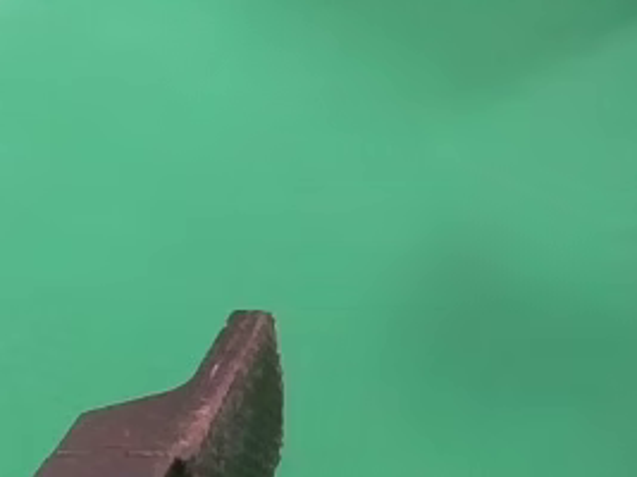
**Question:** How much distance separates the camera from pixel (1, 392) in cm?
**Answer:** 33.3 cm

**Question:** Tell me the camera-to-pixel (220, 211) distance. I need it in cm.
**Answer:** 30.8 cm

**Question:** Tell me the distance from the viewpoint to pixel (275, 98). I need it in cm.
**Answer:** 30.5 cm

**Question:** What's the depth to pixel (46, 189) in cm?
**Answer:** 33.6 cm

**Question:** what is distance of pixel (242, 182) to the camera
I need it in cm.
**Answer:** 30.6 cm

